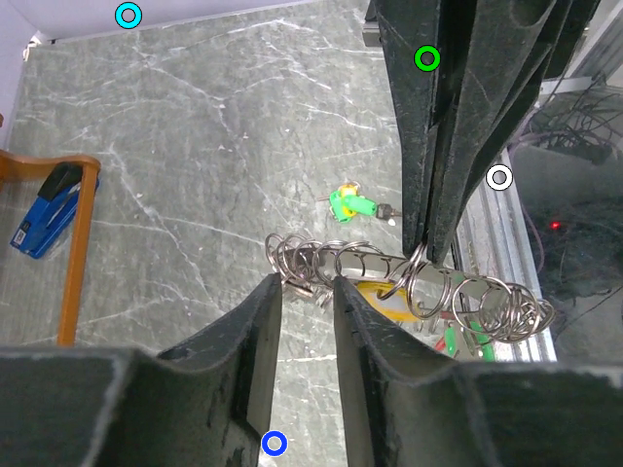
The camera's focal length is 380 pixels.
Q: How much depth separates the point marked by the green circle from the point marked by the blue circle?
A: From the camera, the point marked by the blue circle is more distant than the point marked by the green circle by 35.9 cm.
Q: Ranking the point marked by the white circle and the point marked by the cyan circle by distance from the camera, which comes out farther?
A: In terms of distance to the camera, between the point marked by the white circle and the point marked by the cyan circle the larger belongs to the point marked by the cyan circle.
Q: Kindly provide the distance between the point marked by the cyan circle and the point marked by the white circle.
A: The segment joining the point marked by the cyan circle and the point marked by the white circle has a length of 72.7 cm.
